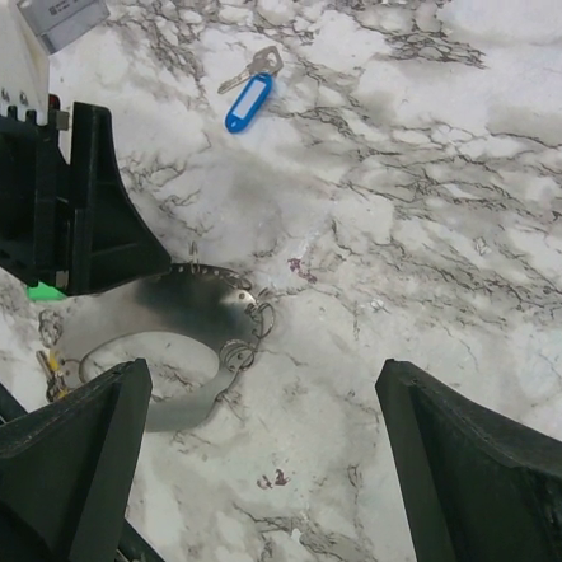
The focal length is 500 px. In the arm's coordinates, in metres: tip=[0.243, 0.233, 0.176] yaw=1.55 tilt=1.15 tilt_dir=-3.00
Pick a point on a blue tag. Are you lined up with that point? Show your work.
Blue tag: at (251, 98)
Spot straight below the gripper: (370, 404)
Error right in the picture ~ -0.072 m
Error up in the picture ~ 0.221 m
Picture right, in the arm's axes = (cos(yaw), sin(yaw)) = (cos(1.55), sin(1.55)) = (0.021, 1.000)
Picture up, in the arm's axes = (-sin(yaw), cos(yaw)) = (-1.000, 0.021)
Move = error right * picture right + error up * picture up = -0.072 * (0.021, 1.000) + 0.221 * (-1.000, 0.021) = (-0.223, -0.067) m
Target = tip + move = (0.243, 0.233) + (-0.223, -0.067) = (0.020, 0.166) m
Length of the move = sqrt((-0.223)**2 + (-0.067)**2) = 0.233 m
Lined up (within 0.02 m)? 0.233 >= 0.02, so no
